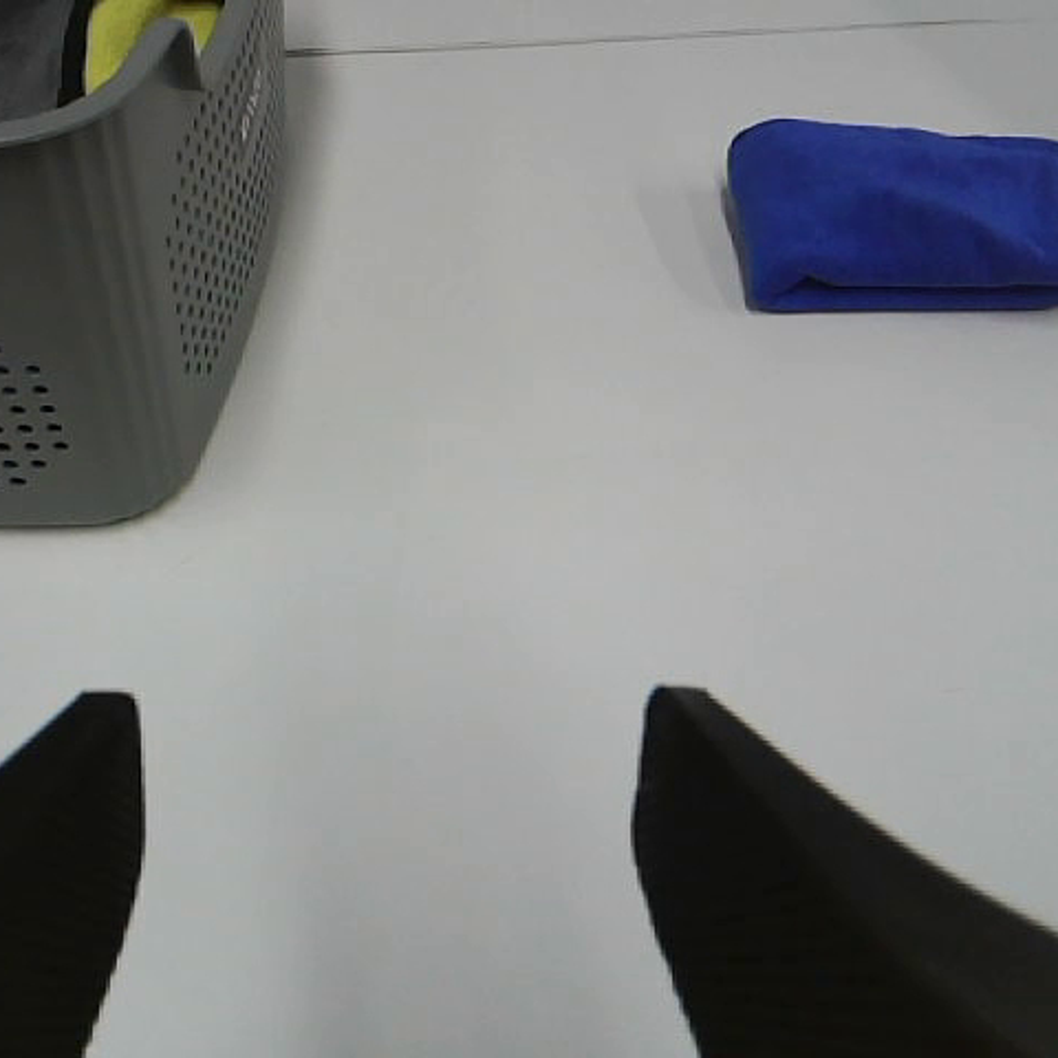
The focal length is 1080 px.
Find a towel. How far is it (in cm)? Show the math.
Position in the image: (860, 219)
Edges: (913, 131), (913, 309)
Size in the image = 309 - 131 = 178 px
Actual size ≈ 8.8 cm
Depth = focal length * actual size / size in the image = 1080 * 8.8 / 178 = 53.4 cm
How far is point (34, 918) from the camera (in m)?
0.087
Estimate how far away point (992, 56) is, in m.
0.696
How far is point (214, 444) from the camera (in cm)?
48.3
